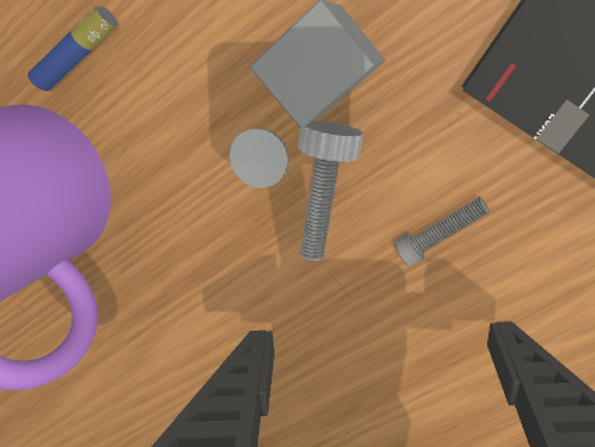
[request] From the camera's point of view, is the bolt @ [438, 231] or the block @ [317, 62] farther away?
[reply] The bolt.
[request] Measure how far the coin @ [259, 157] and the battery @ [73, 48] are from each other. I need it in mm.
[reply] About 86 mm.
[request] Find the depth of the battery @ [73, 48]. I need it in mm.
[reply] About 222 mm.
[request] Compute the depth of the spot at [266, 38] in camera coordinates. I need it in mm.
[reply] About 210 mm.
